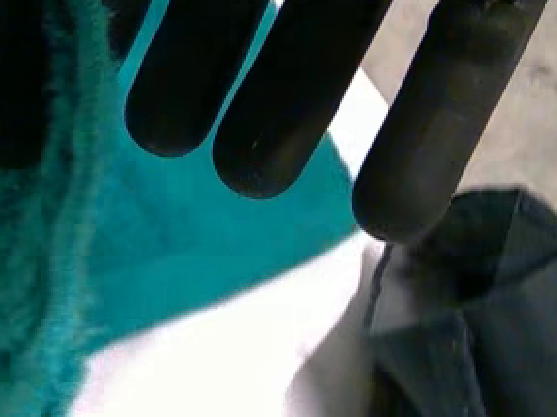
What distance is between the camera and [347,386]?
0.307m

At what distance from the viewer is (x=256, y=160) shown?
128 mm

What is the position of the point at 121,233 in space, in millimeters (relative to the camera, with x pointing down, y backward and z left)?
(8, -233, 48)

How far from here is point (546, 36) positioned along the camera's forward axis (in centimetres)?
60.7

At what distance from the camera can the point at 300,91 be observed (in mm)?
128

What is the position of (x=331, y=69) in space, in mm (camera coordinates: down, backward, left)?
(-23, -130, -8)

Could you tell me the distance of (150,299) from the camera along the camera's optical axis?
22.9 cm

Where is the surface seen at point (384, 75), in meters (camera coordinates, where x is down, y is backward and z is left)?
(-0.107, -0.646, -0.083)

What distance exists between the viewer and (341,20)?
0.425 ft

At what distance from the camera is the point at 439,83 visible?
12.4 cm

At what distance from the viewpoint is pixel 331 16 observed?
12.9 centimetres

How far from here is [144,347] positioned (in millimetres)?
217
